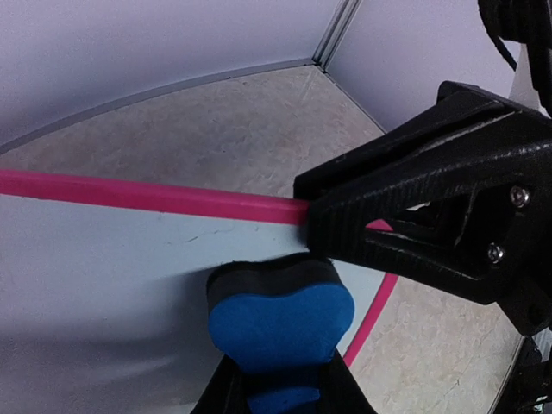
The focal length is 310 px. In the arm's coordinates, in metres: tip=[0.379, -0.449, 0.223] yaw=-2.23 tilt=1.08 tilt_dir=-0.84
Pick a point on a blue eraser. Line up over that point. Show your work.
Blue eraser: pixel (280, 317)
Going straight down, the gripper lands at: (280, 358)
Offset right in the picture ≈ -0.011 m
Offset up in the picture ≈ 0.007 m
Picture right, in the arm's axes = (cos(yaw), sin(yaw)) = (cos(-2.23), sin(-2.23)) = (-0.612, -0.790)
Picture up, in the arm's axes = (-sin(yaw), cos(yaw)) = (0.790, -0.612)
Move = offset right * picture right + offset up * picture up = -0.011 * (-0.612, -0.790) + 0.007 * (0.790, -0.612) = (0.012, 0.004) m
Goal = tip + move = (0.379, -0.449) + (0.012, 0.004) = (0.391, -0.445) m
Distance to move = sqrt(0.012^2 + 0.004^2) = 0.013 m
Lined up before moving (within 0.02 m)? 0.013 < 0.02, so yes
